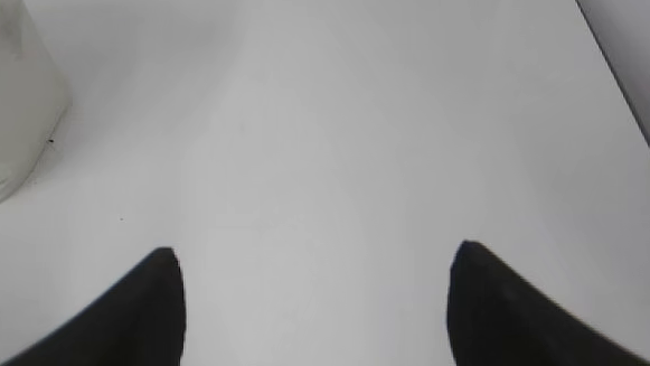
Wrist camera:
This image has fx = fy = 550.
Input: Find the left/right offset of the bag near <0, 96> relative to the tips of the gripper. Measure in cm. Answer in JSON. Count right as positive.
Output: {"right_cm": -18.2}
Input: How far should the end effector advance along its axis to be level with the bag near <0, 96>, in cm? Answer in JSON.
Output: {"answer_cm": 21.8}
